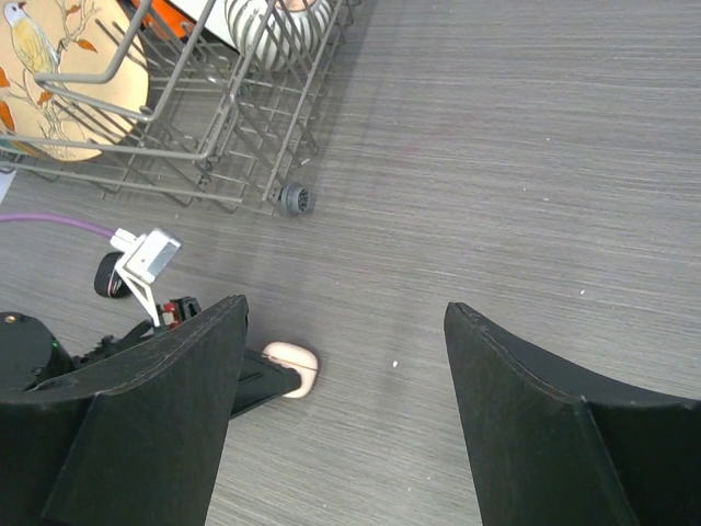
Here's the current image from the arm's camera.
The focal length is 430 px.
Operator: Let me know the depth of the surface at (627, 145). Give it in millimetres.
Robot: 389 mm.
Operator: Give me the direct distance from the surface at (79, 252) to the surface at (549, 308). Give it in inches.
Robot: 20.7 in.
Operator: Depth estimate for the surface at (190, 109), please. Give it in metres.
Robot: 0.538 m.
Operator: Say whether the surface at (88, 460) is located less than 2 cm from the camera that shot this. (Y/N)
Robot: N.
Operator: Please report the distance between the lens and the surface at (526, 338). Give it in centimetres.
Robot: 36.3 cm.
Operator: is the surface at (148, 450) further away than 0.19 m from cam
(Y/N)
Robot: N.
